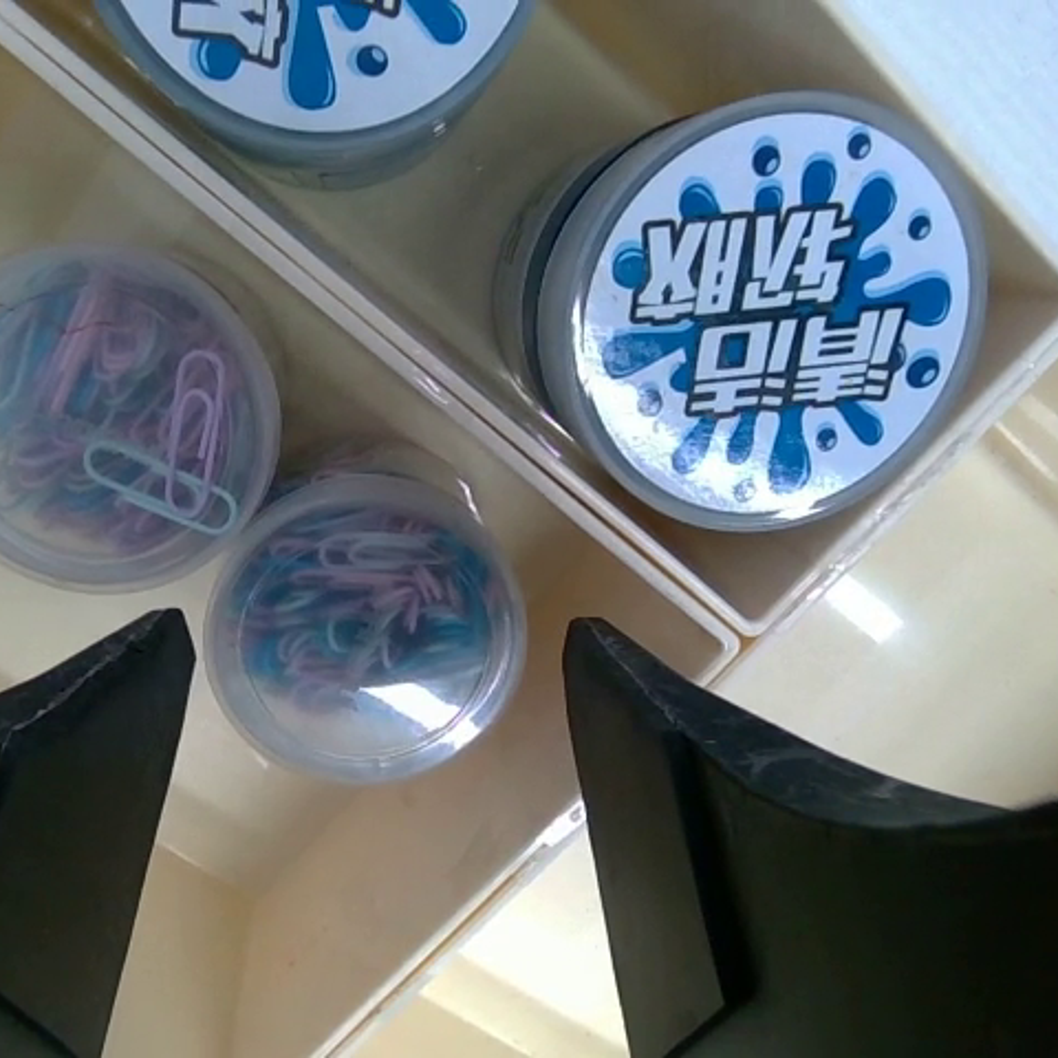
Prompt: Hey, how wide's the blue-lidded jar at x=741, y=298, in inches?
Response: about 2.6 inches

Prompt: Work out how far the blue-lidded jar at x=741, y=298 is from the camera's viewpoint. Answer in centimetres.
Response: about 12.6 centimetres

